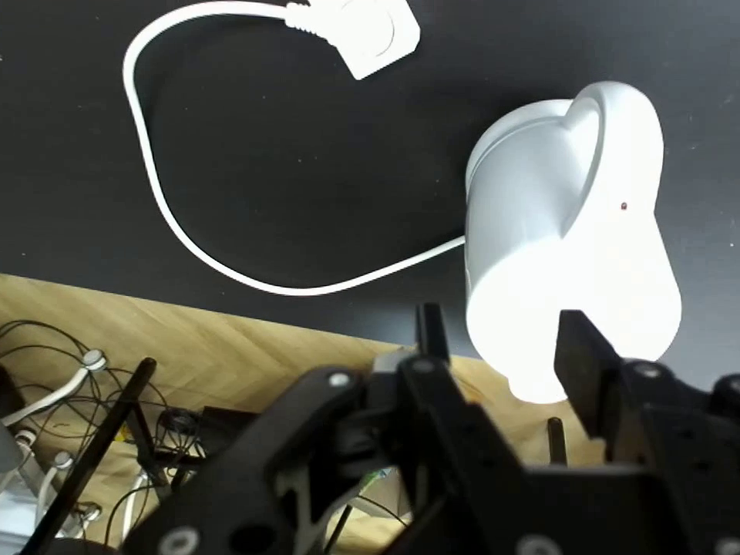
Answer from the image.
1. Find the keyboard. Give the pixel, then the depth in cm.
I can't see the keyboard here.
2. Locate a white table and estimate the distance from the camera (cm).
I can't find the white table in this picture.
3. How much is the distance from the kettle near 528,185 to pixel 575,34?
Estimated: 13.1cm.
